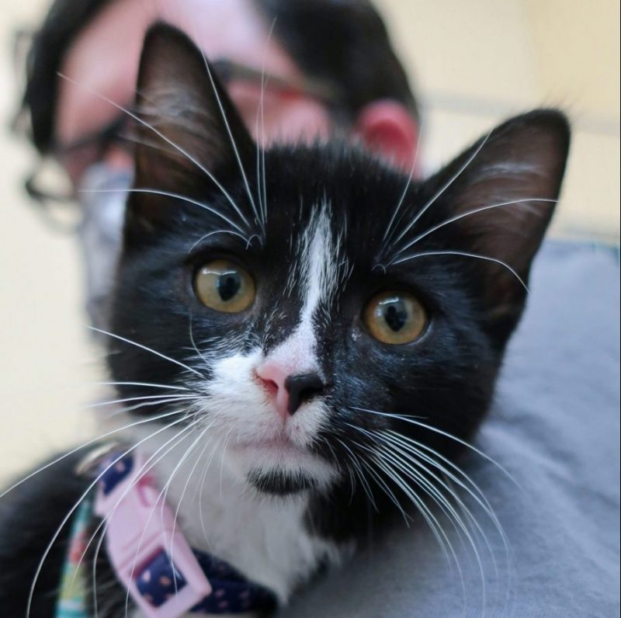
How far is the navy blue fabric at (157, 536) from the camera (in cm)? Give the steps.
Edge pixels: (112, 450), (269, 613)
True size ≈ 4.5 cm
Size in pixels = √((269 - 112)² + (613 - 450)²) = 226 px
Focal length ≈ 1310 px
Depth = focal length · true size / size in pixels = 1310 · 4.5 / 226 = 26.1 cm
